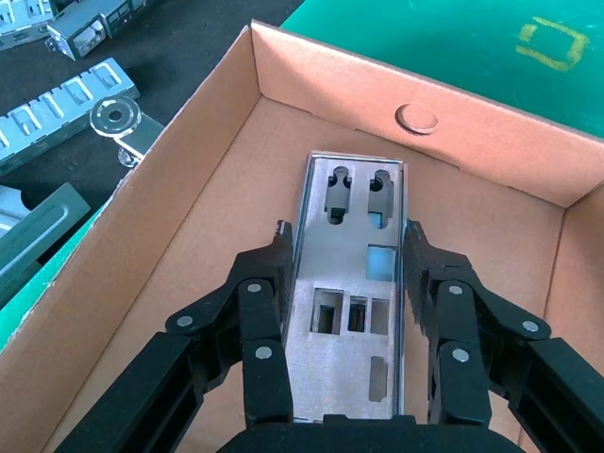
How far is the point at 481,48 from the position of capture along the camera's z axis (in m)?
0.252

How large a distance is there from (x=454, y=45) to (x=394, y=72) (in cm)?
10.6

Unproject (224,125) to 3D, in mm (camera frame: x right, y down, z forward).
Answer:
(-38, -50, 207)

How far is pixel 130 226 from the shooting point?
168mm

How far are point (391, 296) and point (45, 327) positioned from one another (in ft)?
0.412

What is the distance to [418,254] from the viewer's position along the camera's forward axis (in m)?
0.144

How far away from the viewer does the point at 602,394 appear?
0.081 meters

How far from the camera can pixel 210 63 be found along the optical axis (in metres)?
0.348

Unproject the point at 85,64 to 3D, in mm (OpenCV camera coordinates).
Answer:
(-177, -133, 349)

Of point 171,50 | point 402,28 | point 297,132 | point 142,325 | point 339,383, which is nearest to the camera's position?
point 339,383

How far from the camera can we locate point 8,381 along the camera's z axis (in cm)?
13.5

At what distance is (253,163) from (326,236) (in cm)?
6.0

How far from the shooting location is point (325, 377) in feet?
0.504

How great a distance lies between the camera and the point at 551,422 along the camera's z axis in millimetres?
90

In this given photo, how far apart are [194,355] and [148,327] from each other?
0.290 ft

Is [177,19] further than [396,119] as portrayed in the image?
Yes

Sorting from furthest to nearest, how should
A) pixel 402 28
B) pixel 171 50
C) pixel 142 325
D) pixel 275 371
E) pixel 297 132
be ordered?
pixel 171 50 > pixel 402 28 > pixel 297 132 > pixel 142 325 > pixel 275 371

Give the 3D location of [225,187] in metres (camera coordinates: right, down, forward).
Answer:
(-0.038, -0.020, 0.209)

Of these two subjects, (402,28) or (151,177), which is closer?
(151,177)

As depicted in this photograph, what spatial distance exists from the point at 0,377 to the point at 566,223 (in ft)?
0.774

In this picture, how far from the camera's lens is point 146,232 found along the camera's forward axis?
0.180 m

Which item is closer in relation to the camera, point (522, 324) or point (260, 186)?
point (522, 324)

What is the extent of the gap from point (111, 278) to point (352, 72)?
5.35 inches
